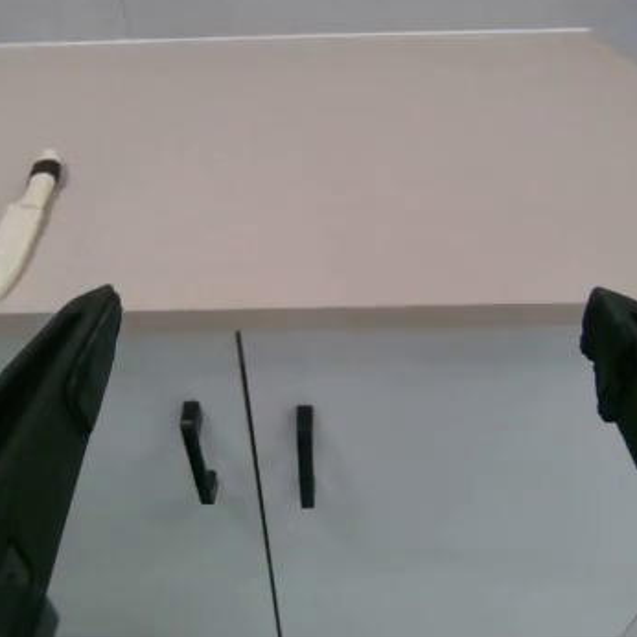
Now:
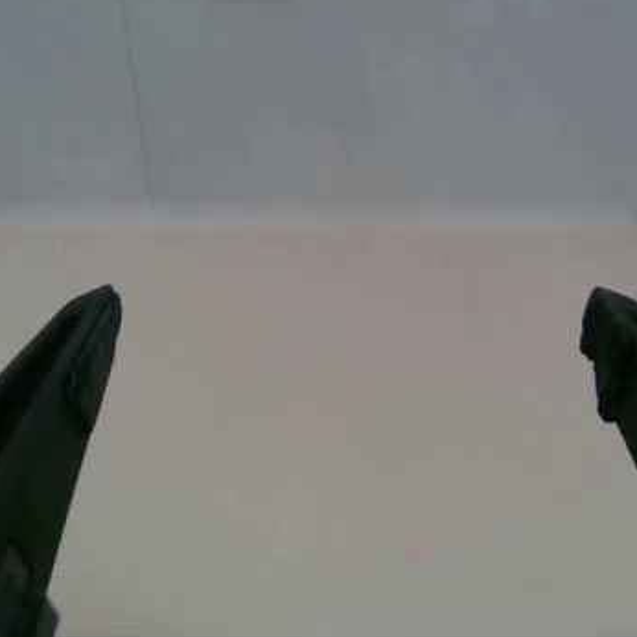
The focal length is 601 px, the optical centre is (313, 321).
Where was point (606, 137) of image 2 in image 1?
out of view
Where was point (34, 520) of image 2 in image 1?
on the gripper
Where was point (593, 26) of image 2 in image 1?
out of view
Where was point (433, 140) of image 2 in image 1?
out of view
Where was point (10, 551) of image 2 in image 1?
on the gripper
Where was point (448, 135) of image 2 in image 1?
out of view
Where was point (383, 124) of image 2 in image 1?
out of view
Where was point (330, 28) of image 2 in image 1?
out of view
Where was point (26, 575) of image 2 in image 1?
on the gripper
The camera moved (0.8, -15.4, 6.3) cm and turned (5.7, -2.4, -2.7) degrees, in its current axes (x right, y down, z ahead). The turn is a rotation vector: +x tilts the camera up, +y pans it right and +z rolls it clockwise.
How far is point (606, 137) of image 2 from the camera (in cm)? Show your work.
Same point in image 1: out of view, so can't triangulate
Depth by eye ≈ 69.3 cm
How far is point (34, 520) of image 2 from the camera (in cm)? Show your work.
Same point in image 1: it moves with the camera, so can't triangulate
Depth by eye ≈ 8.3 cm
